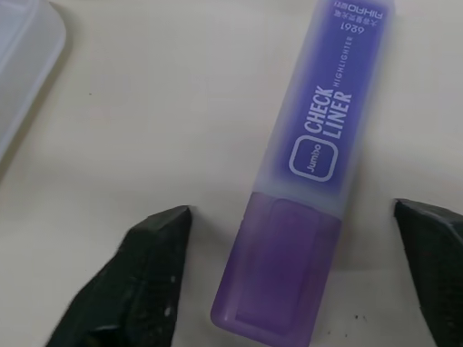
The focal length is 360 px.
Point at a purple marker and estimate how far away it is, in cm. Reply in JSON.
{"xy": [267, 302], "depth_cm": 9.1}
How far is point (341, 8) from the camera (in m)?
0.11
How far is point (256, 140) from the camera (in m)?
0.11
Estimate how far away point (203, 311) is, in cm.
9.9
